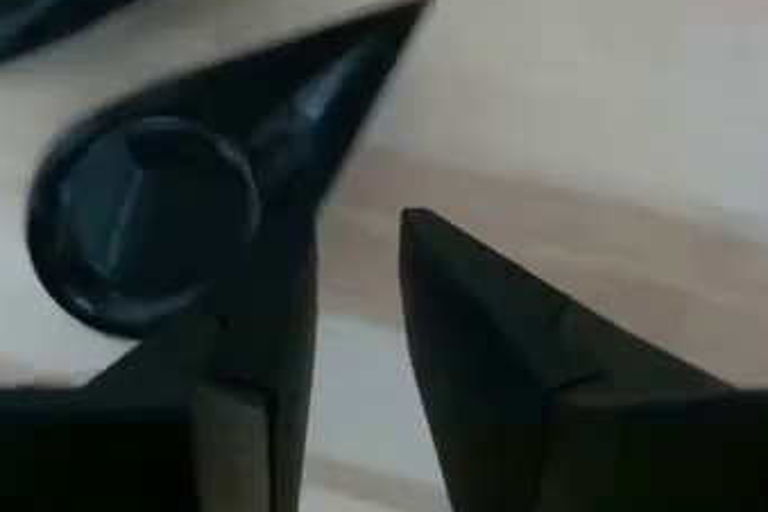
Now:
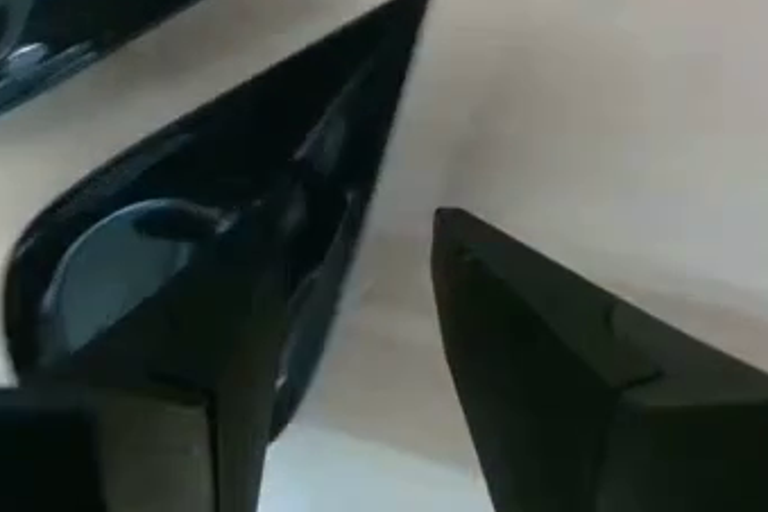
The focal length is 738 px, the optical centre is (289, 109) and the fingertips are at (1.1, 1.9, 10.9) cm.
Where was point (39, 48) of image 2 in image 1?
out of view
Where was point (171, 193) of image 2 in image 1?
[181, 116]
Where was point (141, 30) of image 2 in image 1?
out of view
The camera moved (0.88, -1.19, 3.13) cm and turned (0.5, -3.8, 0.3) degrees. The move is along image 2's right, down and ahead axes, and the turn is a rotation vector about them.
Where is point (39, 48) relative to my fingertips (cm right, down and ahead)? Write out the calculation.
In image 1: out of view, so can't triangulate
Depth by eye ≈ 11.3 cm
Right of the camera = (x − centre x) × depth / focal length = (39 − 289) × 11.3 / 738 = -3.8 cm
Down from the camera = (y − centre y) × depth / focal length = (48 − 109) × 11.3 / 738 = -0.9 cm
From the fingertips = (right, down, depth) − fingertips = (-3.8, -0.9, 11.3) − (1.1, 1.9, 10.9) = (-4.9, -2.8, 0.4) cm
Would the fingertips close on that exact spot? no
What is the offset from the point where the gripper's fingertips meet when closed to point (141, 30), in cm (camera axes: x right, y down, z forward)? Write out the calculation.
In image 1: out of view, so can't triangulate
Depth by eye ≈ 11.2 cm
Right of the camera = (x − centre x) × depth / focal length = (141 − 289) × 11.2 / 738 = -2.2 cm
Down from the camera = (y − centre y) × depth / focal length = (30 − 109) × 11.2 / 738 = -1.2 cm
From the fingertips = (right, down, depth) − fingertips = (-2.2, -1.2, 11.2) − (1.1, 1.9, 10.9) = (-3.3, -3.1, 0.3) cm
Would the fingertips close on that exact spot? no
